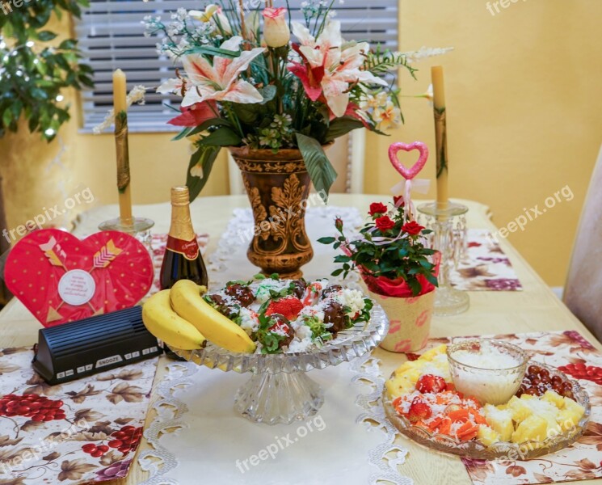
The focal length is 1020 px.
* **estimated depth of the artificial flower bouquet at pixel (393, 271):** 149 centimeters
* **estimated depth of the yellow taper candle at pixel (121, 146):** 167 centimeters
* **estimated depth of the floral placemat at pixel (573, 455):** 124 centimeters
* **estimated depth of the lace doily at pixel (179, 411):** 136 centimeters
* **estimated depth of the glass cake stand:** 125 centimeters
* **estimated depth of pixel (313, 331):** 127 centimeters
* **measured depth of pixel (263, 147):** 162 centimeters
